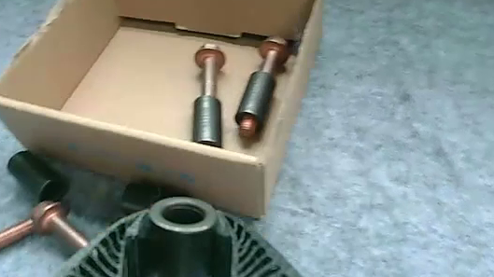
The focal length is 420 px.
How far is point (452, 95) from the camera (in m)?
0.247
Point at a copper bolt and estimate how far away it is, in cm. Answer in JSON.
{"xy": [49, 216], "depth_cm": 22.0}
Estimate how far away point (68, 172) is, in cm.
25.2
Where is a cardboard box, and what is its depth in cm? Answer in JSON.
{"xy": [96, 95], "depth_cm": 28.5}
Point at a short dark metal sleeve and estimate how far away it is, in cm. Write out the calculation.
Pixel: (206, 105)
Edges: (193, 121), (220, 121)
Size in pixels = 220 - 193 = 27 px
Actual size ≈ 1.5 cm
Distance = focal length * actual size / size in pixels = 420 * 1.5 / 27 = 23.3 cm
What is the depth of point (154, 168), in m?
0.212
